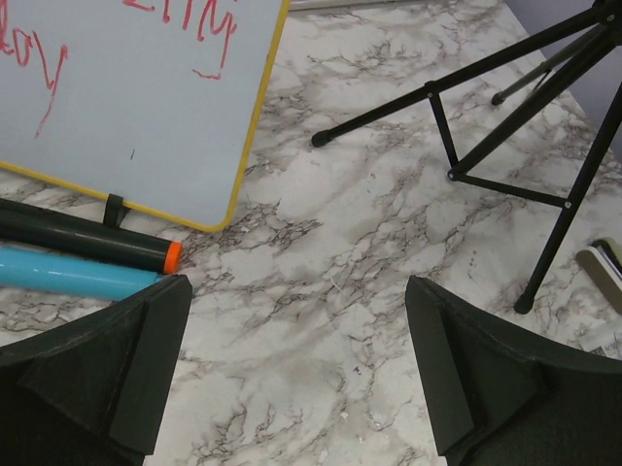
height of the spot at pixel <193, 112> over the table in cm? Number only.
11.6
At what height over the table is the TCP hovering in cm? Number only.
25.9
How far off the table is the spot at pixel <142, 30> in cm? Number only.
15.5
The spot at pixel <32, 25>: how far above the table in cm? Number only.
13.3
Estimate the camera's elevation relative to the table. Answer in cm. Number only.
40.2
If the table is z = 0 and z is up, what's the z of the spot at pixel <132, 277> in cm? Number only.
3.0
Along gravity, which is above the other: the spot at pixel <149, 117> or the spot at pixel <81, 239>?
spot at pixel <149, 117>
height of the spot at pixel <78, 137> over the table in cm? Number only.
6.9
